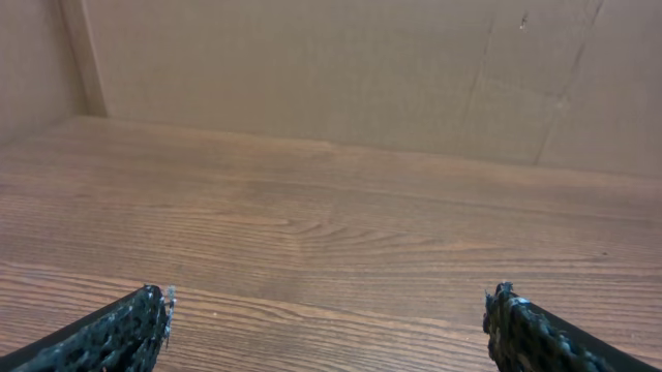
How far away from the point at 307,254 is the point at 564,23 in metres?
0.510

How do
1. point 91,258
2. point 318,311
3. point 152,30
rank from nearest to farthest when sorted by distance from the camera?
point 318,311 < point 91,258 < point 152,30

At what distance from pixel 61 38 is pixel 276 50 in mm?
399

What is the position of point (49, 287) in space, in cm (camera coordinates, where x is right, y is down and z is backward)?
(-25.2, 9.0, -29.5)

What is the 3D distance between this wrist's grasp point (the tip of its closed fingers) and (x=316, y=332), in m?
0.202

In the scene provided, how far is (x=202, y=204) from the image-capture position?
1.392ft

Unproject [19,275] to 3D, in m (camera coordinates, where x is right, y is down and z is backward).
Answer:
(-0.288, 0.081, -0.306)

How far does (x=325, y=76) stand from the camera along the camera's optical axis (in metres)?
0.575

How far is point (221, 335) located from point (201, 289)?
0.181ft

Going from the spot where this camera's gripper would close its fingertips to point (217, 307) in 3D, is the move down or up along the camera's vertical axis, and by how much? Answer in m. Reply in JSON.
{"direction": "down", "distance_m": 0.071}

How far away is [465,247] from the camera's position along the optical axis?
0.387 meters

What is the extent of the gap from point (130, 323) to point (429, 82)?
1.847ft

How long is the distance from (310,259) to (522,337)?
28.2cm

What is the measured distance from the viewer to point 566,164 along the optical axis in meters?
0.598

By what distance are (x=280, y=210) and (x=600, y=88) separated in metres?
0.540

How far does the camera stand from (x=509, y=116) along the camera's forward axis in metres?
0.570

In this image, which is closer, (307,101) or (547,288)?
(547,288)

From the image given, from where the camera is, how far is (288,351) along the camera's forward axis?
0.855ft

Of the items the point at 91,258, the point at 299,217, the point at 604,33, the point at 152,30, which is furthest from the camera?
the point at 152,30

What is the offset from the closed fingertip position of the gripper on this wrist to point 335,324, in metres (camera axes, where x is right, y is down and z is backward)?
(0.004, 0.084, -0.190)

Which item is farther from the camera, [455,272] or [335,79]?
[335,79]

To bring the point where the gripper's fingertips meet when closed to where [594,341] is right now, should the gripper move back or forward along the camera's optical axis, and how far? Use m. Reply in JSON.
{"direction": "back", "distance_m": 0.030}

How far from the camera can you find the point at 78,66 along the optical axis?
619mm

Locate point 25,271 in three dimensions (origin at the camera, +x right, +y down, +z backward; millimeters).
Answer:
(-286, 79, -310)

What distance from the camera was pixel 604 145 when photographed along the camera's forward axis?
0.574m

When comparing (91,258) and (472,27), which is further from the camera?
(472,27)

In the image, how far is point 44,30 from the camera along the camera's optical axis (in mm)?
575
